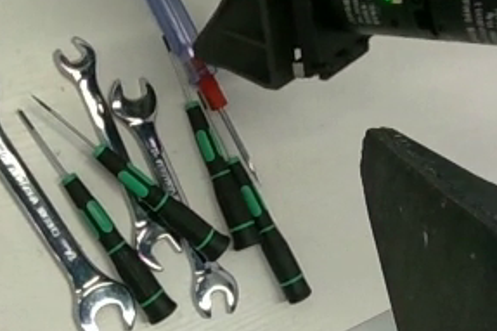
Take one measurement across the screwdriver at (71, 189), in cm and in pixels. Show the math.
True size ≈ 14.0 cm
Edge pixels: (21, 120), (165, 317)
Apparent size = sqrt((165 - 21)^2 + (317 - 120)^2) = 244 px
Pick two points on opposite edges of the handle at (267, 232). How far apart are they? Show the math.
True size ≈ 9.7 cm
Edge pixels: (231, 159), (301, 300)
Apparent size = sqrt((301 - 231)^2 + (300 - 159)^2) = 157 px
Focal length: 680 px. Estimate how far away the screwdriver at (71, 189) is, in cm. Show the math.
Depth = focal length * true size / apparent size = 680 * 14.0 / 244 = 39.0 cm
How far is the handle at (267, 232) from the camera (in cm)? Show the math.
Depth = focal length * true size / apparent size = 680 * 9.7 / 157 = 42.0 cm
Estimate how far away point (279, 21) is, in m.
0.34
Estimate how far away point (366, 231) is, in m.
0.47
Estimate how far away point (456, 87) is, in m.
0.55
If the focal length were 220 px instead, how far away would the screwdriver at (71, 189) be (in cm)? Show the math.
Depth = focal length * true size / apparent size = 220 * 14.0 / 244 = 12.6 cm
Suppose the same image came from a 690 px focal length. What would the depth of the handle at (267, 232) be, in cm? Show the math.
Depth = focal length * true size / apparent size = 690 * 9.7 / 157 = 42.6 cm
